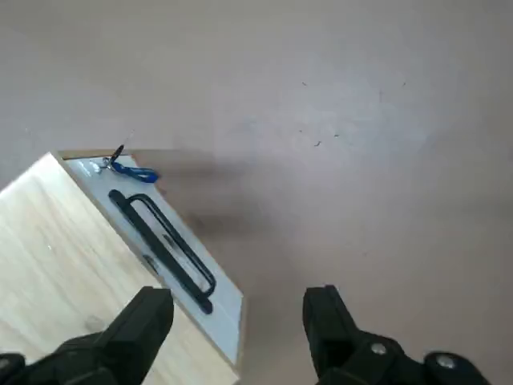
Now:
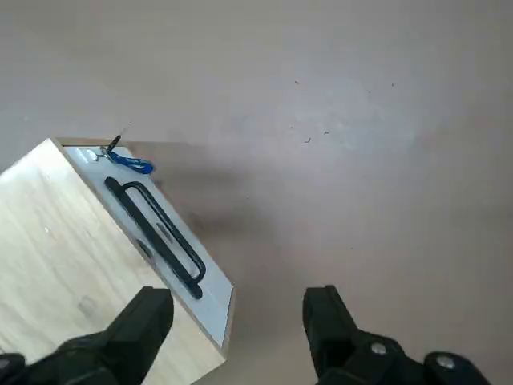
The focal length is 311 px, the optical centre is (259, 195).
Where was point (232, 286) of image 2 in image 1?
[241, 296]
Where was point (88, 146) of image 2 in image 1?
[91, 157]
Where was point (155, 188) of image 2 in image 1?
[160, 198]
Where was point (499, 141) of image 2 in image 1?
out of view
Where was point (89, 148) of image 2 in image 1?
[91, 160]
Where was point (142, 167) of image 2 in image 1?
[147, 176]
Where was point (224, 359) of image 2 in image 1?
[237, 377]
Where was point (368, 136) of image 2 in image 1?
[378, 138]
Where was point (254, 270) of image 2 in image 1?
[264, 279]
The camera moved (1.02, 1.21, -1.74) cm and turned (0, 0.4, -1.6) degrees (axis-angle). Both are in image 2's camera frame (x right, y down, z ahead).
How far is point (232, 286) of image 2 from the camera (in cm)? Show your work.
Same point in image 1: (241, 296)
Lens distortion: small
Without the rotation = (241, 296) rotated by (0, -0.4, 1.6) degrees = (236, 295)
Disparity in y = 295 - 286 = 9 px, too small to triangulate
Depth by eye ≈ 58.9 cm
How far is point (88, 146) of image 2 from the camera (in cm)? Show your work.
Same point in image 1: (91, 157)
Lens distortion: small
Without the rotation = (91, 157) rotated by (0, -0.4, 1.6) degrees = (89, 152)
Disparity in y = 152 - 146 = 6 px, too small to triangulate
Depth by eye ≈ 42.4 cm
